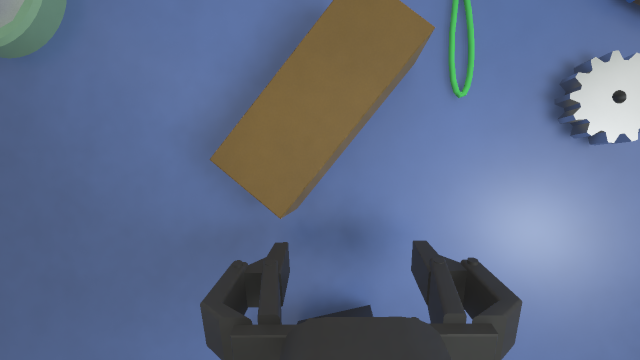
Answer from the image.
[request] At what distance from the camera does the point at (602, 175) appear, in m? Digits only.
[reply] 0.204
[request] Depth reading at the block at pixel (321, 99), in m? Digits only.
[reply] 0.166
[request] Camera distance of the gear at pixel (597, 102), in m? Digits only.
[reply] 0.190
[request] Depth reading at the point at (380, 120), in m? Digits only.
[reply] 0.217
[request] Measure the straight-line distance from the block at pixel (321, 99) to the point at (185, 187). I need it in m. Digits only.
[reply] 0.123
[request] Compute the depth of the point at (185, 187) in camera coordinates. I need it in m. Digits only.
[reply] 0.230
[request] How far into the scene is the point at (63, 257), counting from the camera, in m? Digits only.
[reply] 0.239
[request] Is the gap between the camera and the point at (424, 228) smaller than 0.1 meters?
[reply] No.
